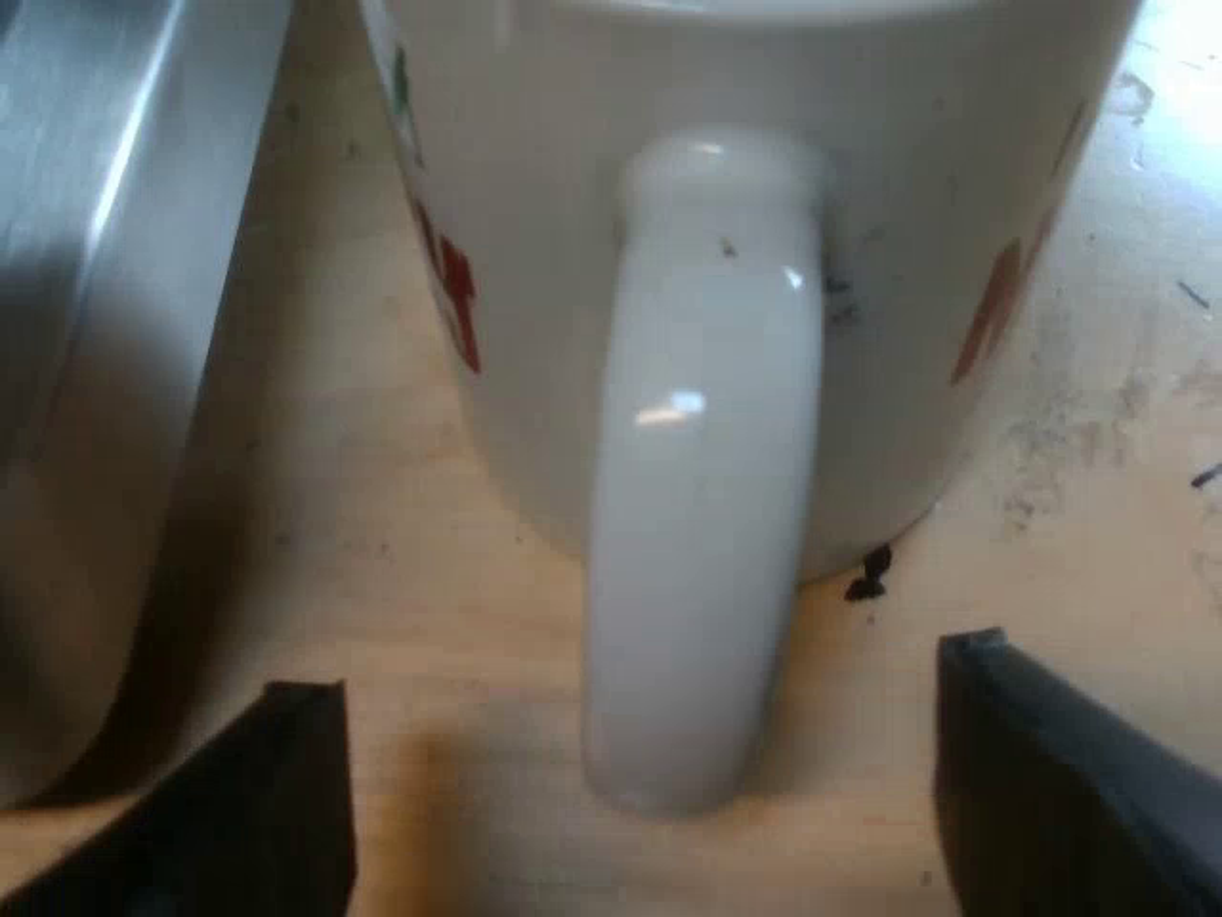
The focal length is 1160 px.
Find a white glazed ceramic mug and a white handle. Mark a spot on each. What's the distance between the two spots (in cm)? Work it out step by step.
White glazed ceramic mug: at (669, 191), depth ≈ 9.7 cm
White handle: at (711, 386), depth ≈ 8.7 cm
Gap across the image ≈ 1.7 cm
Depth gap = 9.7 - 8.7 = 1.0 cm
Total distance = √(gap across the image² + depth gap²) = √(1.7² + 1.0²) = 2.0 cm
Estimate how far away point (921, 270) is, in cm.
11.2
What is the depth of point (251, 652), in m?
0.164
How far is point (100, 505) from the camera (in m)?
0.134
